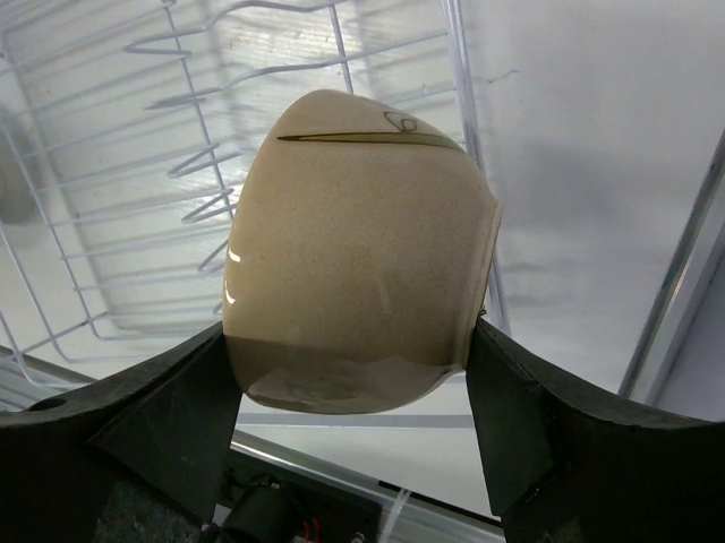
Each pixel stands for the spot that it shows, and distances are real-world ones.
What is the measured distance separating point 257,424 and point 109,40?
336 mm

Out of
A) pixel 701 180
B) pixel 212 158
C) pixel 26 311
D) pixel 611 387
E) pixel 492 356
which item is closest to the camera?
pixel 492 356

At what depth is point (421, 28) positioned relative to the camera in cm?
25.9

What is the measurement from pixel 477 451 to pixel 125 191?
35.5 centimetres

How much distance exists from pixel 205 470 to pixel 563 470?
8.4 centimetres

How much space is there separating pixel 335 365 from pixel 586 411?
61 mm

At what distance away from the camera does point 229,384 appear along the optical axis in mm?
127

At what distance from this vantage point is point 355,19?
0.268 meters

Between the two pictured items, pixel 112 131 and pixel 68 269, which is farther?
pixel 68 269

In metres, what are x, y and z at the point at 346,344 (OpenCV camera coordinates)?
(-0.006, 0.019, 0.112)

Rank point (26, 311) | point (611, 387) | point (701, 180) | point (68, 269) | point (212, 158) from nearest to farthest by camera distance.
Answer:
point (701, 180) < point (611, 387) < point (212, 158) < point (68, 269) < point (26, 311)

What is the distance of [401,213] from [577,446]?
66mm

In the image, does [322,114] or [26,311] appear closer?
[322,114]

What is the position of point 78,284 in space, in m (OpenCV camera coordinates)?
(-0.279, 0.014, 0.421)

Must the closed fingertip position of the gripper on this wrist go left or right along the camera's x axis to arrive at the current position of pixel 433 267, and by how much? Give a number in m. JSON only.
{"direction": "right", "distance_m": 0.021}

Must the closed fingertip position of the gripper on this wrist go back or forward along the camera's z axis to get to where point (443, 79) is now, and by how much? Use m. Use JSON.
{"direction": "forward", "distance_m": 0.115}

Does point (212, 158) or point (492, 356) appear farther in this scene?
point (212, 158)

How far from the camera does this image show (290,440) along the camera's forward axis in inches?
15.96

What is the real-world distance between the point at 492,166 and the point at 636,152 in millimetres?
79

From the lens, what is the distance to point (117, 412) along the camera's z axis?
0.074m

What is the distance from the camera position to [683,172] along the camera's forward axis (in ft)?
0.802

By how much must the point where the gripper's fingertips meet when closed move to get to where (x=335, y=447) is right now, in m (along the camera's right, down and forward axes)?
(-0.026, 0.139, 0.242)

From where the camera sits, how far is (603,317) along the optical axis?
0.284 m

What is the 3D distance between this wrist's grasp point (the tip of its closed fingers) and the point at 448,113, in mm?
174

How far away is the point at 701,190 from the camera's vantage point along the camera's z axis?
0.806 ft

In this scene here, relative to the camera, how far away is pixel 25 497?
2.25 inches

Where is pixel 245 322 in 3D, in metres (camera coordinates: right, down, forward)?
(-0.032, 0.013, 0.112)
